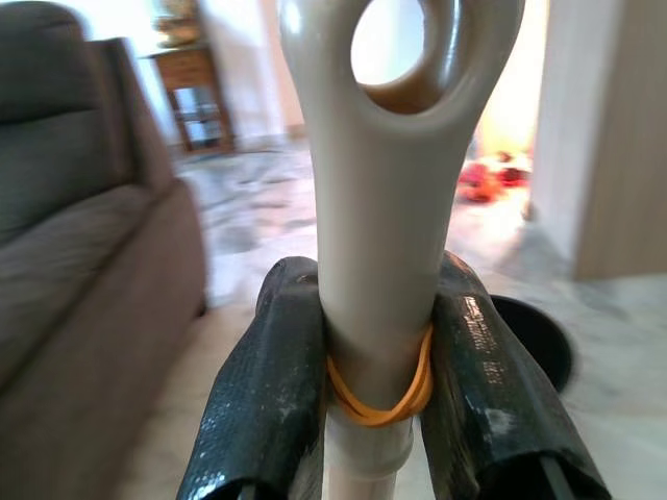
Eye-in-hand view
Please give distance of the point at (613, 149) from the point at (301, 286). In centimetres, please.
The vector from the point at (613, 149) to the point at (301, 286) has a length of 118.5 cm.
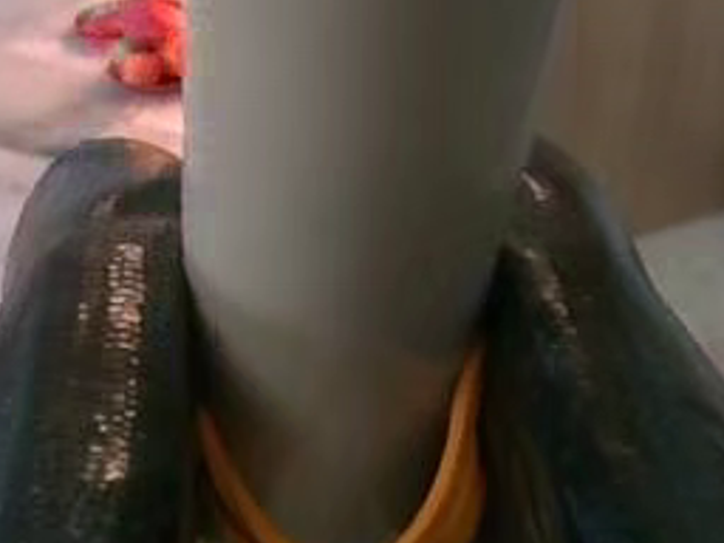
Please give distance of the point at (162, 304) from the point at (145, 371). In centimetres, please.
The vector from the point at (162, 304) to the point at (145, 371) has a length of 0.5 cm.
